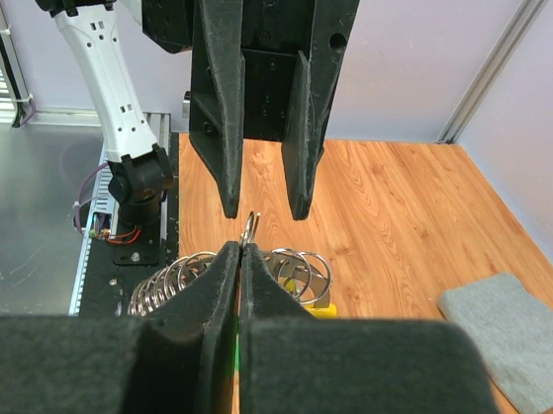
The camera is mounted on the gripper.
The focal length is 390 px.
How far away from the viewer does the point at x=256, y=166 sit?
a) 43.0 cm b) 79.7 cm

b) 79.7 cm

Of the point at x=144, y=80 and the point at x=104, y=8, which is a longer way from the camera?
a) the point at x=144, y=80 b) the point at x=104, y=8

a) the point at x=144, y=80

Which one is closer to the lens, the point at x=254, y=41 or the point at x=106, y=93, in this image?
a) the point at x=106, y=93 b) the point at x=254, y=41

b) the point at x=254, y=41

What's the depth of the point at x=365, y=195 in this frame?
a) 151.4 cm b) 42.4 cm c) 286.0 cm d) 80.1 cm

d) 80.1 cm

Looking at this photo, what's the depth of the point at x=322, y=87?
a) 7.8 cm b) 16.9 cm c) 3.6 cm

b) 16.9 cm

